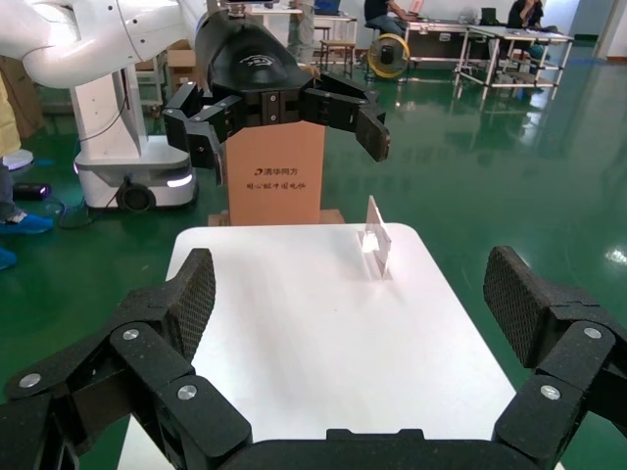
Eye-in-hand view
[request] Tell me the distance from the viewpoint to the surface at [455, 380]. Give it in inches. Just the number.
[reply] 24.8
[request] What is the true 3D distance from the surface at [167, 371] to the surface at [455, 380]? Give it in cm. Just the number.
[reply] 62.1
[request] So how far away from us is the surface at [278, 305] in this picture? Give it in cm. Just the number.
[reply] 77.0
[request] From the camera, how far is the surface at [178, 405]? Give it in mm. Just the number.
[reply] 80
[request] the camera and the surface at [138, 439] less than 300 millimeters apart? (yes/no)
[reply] No.
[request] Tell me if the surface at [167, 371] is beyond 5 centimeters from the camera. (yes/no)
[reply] Yes.
